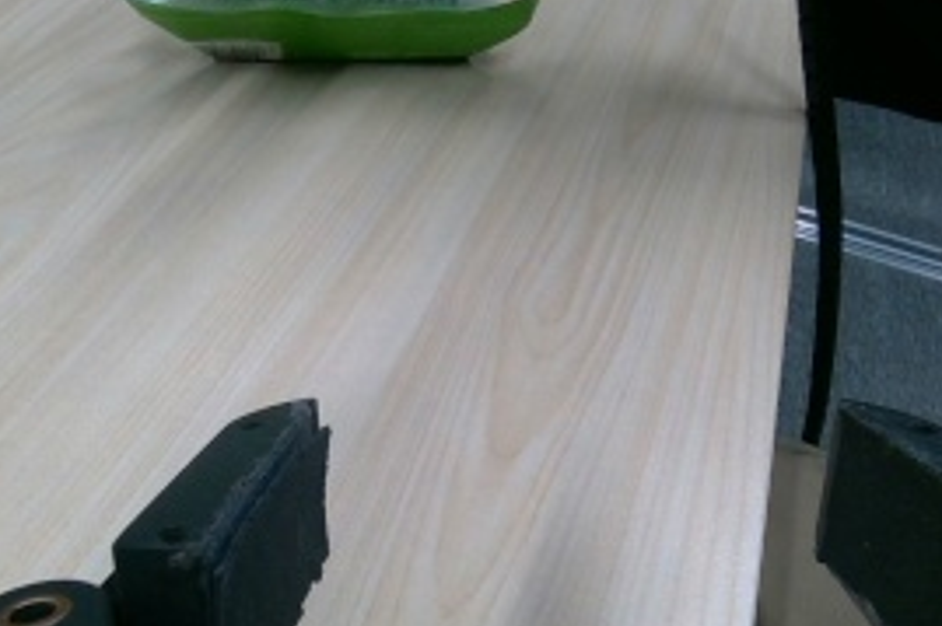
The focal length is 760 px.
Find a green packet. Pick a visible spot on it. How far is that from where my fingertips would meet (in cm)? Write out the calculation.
Where the fingertips would meet: at (573, 453), depth ≈ 11.4 cm
Green packet: at (253, 22), depth ≈ 26.9 cm
Forward = object depth − fingertip depth = 26.9 − 11.4 = 15.5 cm
Right of the fingertips ≈ -10.0 cm
Down from the fingertips ≈ -14.3 cm
Total distance = √(forward² + right² + down²) = √(15.5² + (-10.0)² + (-14.3)²) = 23.3 cm
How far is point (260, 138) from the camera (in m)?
0.27
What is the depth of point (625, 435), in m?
0.20
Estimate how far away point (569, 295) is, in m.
0.24
